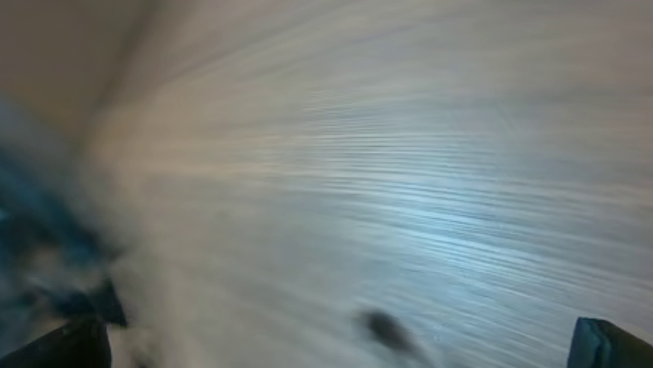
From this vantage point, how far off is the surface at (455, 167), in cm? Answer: About 23.9 cm
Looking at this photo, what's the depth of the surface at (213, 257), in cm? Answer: About 38.4 cm
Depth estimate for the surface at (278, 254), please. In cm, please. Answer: About 32.2 cm
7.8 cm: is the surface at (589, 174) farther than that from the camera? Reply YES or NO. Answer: YES
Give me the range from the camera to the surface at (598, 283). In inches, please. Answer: About 6.8 in
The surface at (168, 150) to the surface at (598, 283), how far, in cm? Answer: About 46.5 cm
